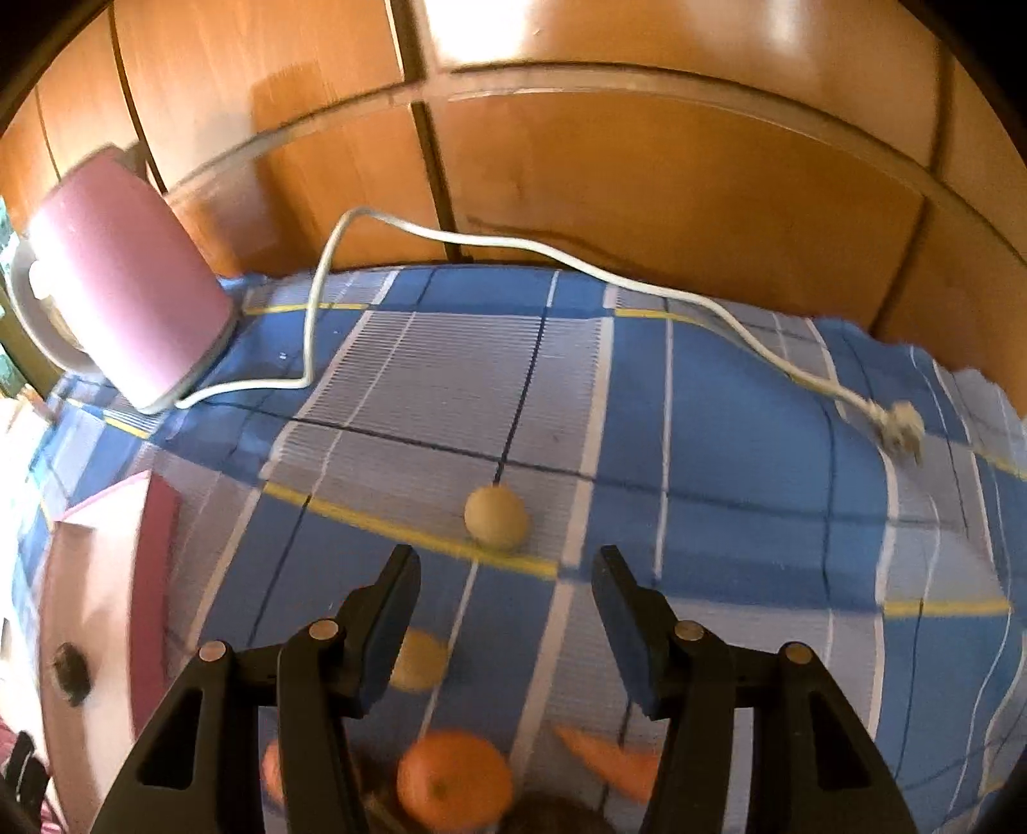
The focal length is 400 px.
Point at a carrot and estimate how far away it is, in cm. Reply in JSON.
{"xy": [629, 771], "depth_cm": 10.1}
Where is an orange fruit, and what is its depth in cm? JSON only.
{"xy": [454, 783], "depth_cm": 9.1}
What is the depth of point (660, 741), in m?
0.12
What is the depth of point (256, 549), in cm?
17.5
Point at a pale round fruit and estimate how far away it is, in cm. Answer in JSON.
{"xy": [497, 519], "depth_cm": 16.0}
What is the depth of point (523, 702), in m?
0.13
